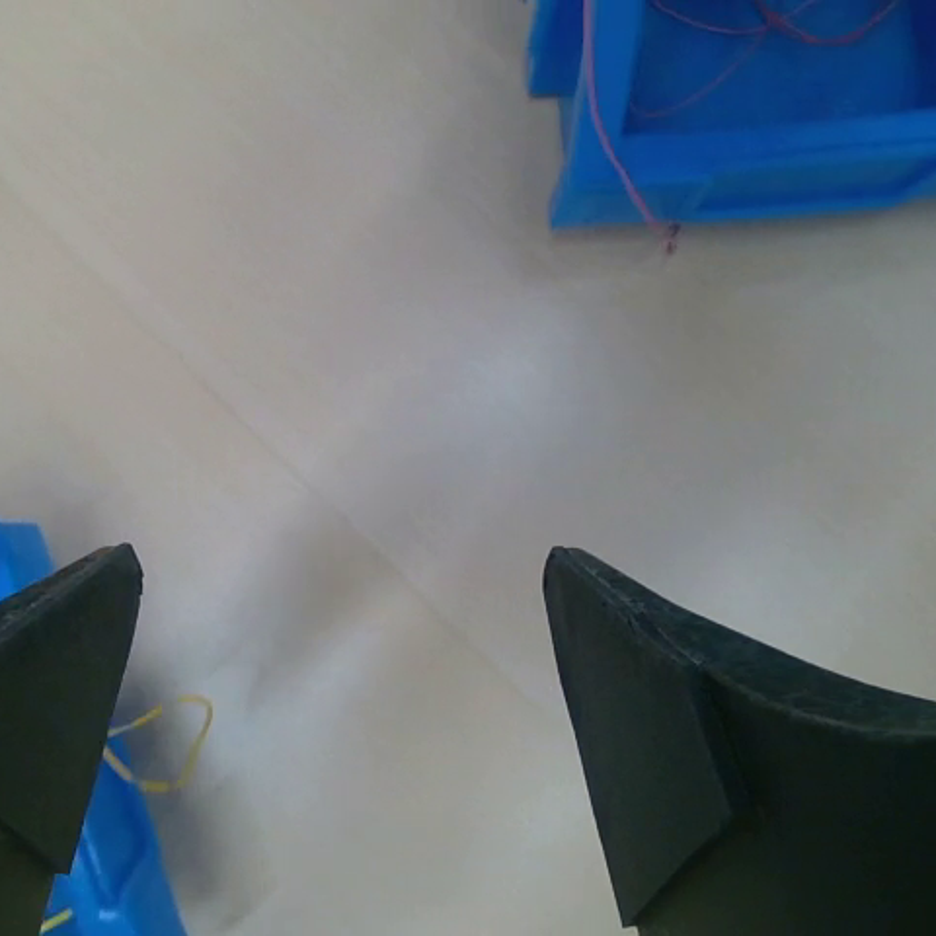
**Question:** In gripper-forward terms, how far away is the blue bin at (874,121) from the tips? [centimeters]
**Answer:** The blue bin at (874,121): 13.4 cm.

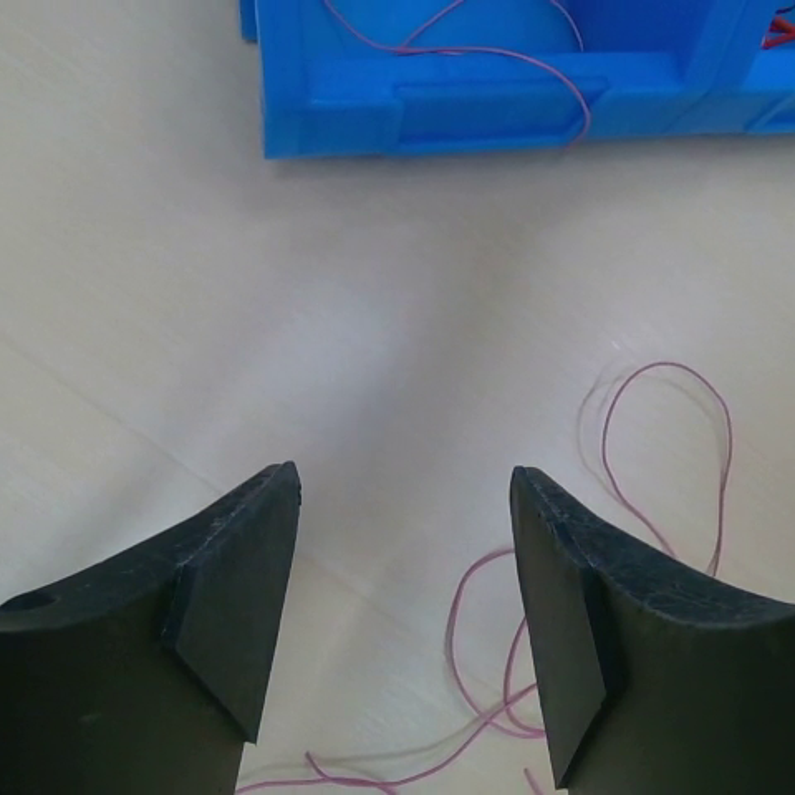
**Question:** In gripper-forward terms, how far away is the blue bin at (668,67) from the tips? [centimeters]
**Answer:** The blue bin at (668,67): 14.4 cm.

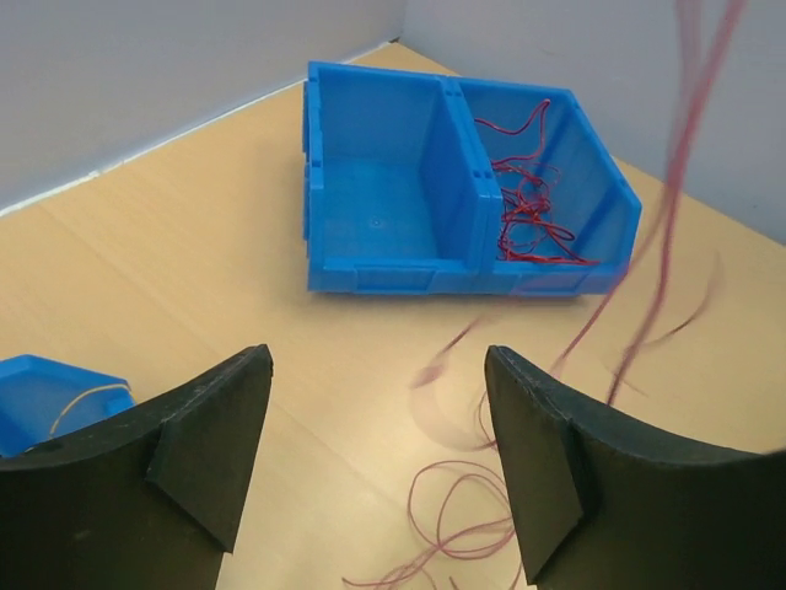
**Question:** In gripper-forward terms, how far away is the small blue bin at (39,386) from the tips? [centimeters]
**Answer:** The small blue bin at (39,386): 4.8 cm.

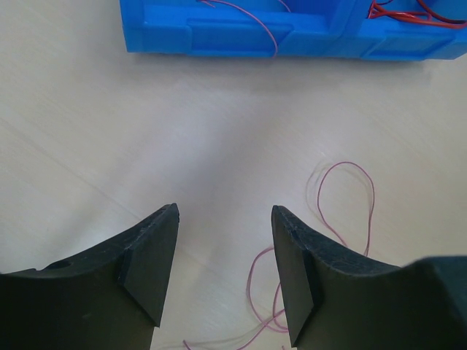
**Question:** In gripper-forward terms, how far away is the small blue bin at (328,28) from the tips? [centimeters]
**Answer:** The small blue bin at (328,28): 12.9 cm.

